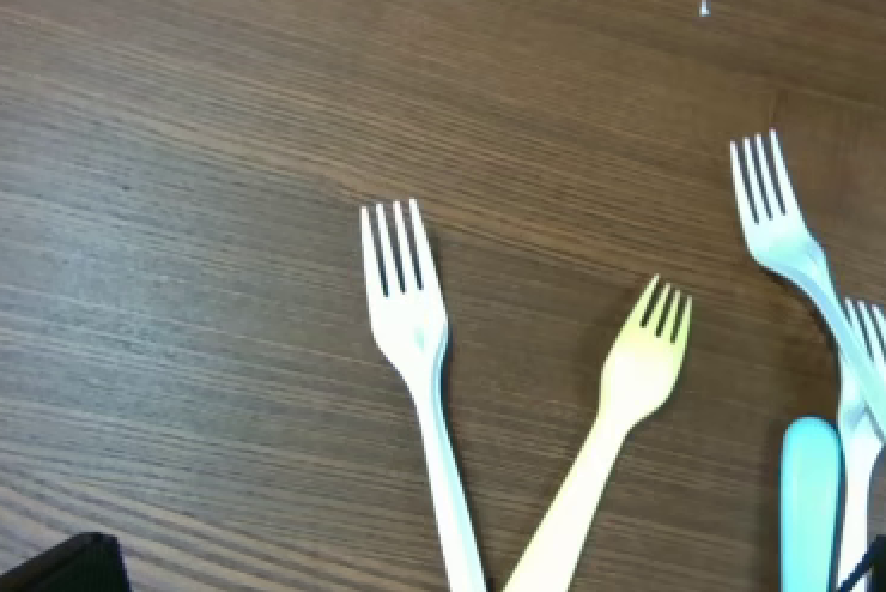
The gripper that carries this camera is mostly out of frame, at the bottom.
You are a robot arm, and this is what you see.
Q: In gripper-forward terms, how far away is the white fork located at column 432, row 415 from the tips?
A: roughly 14.9 cm
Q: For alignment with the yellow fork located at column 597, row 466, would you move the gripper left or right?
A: right
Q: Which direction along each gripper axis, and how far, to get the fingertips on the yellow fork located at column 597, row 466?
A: right: 3.4 cm / down: 10.0 cm / forward: 14.7 cm
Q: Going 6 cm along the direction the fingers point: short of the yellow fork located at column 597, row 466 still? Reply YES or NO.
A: YES
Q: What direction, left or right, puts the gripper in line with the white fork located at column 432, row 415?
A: left
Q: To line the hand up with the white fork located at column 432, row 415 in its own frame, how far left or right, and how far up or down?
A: left: 2.3 cm / down: 8.0 cm
